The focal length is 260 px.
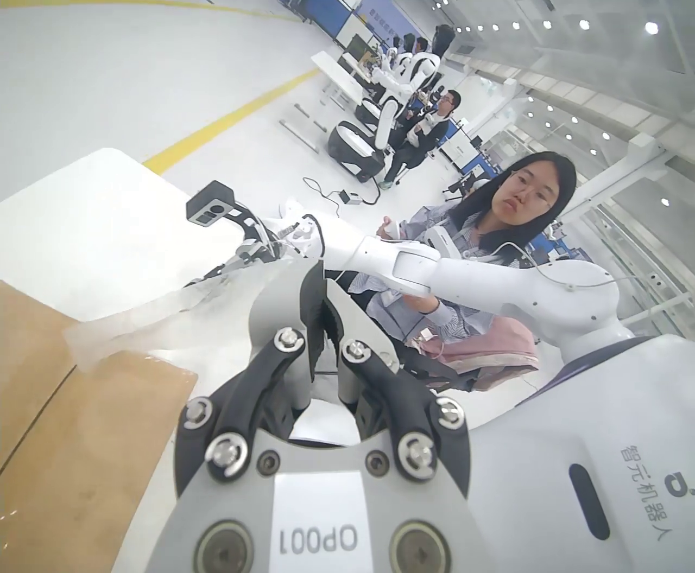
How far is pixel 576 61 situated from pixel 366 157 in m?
5.676

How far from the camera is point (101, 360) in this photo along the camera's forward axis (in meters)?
0.268

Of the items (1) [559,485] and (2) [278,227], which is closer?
(1) [559,485]

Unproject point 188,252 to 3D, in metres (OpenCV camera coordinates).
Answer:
(-0.325, -0.069, 0.588)

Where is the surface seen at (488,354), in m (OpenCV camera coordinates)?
(0.647, 0.295, 1.037)

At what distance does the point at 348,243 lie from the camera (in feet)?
1.674

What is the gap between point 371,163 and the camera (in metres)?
2.952

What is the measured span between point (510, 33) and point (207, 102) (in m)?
7.194

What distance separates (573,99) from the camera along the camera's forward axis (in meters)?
4.812

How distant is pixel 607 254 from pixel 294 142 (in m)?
5.921

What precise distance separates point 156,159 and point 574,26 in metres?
7.362

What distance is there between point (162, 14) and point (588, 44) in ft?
23.092

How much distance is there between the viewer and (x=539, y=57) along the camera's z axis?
521.4 cm

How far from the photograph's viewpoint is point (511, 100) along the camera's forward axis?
5.789 metres

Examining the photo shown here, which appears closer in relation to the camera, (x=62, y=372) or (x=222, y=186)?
(x=62, y=372)

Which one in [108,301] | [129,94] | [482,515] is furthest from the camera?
[129,94]

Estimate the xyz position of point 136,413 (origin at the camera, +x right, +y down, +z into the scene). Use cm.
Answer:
(-20.7, 14.0, 26.6)

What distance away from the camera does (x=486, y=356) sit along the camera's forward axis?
1.034m

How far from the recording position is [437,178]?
535.5 centimetres

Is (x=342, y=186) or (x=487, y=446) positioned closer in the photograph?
(x=487, y=446)

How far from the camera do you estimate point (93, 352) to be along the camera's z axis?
267 millimetres

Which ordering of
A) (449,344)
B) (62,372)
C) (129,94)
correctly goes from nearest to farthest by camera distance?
(62,372), (449,344), (129,94)

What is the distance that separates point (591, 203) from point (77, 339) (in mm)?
6389
